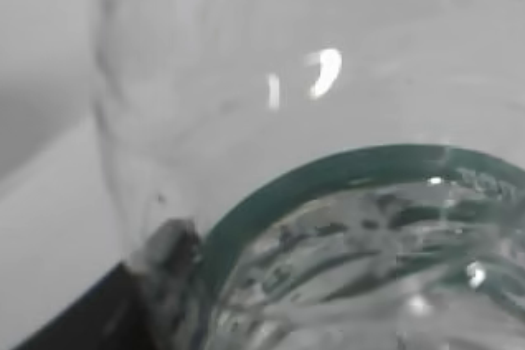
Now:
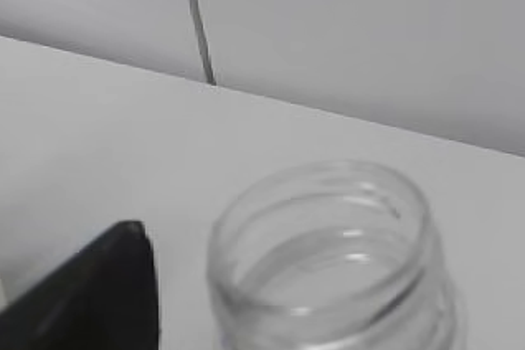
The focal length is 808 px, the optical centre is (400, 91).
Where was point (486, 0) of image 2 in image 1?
out of view
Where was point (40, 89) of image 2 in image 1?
out of view
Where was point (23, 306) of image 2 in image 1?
on the gripper
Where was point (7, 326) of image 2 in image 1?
on the gripper
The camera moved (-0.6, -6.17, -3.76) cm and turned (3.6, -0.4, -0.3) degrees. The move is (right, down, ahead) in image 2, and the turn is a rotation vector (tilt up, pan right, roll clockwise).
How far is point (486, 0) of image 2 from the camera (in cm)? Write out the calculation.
In image 1: out of view, so can't triangulate
Depth ≈ 40.5 cm
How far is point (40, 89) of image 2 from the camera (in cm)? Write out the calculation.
In image 1: out of view, so can't triangulate
Depth ≈ 53.7 cm
